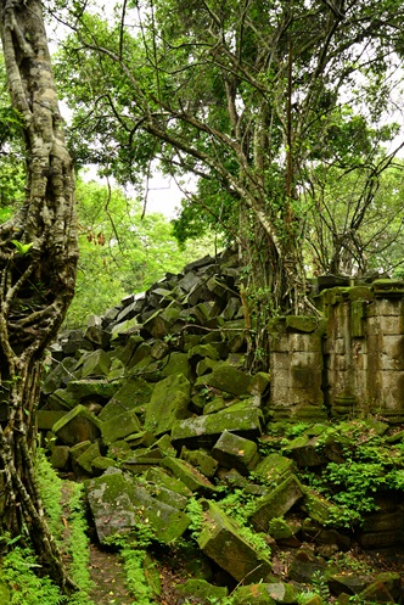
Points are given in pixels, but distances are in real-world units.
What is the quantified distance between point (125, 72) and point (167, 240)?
1252cm

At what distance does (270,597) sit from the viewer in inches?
162

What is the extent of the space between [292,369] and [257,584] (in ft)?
15.3

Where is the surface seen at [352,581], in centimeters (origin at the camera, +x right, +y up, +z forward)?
(178, -330, 541)

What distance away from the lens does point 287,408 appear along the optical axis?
849 cm

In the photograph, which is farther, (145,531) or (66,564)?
(145,531)

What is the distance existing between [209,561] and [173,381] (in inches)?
198

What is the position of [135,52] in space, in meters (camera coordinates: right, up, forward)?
(-1.64, 6.14, 11.77)

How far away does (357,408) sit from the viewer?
7.97m

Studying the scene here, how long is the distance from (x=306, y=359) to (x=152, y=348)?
4.57 metres

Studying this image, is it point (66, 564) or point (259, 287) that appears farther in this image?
point (259, 287)

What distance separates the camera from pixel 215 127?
44.1 feet

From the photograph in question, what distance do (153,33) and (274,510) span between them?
7689 millimetres

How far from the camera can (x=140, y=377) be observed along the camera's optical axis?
10.6 metres

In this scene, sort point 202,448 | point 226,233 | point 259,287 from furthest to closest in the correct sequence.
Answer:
point 226,233, point 259,287, point 202,448

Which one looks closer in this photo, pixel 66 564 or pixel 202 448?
pixel 66 564

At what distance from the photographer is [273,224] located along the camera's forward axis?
1002 cm

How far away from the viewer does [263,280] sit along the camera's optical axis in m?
10.3

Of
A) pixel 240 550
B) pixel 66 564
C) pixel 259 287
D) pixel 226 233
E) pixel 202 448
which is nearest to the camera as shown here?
pixel 66 564

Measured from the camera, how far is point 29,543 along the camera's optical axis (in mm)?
3533

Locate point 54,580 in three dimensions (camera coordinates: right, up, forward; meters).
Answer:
(-1.12, -2.11, 3.46)

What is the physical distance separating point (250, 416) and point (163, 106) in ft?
21.3

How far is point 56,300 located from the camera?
14.2 ft
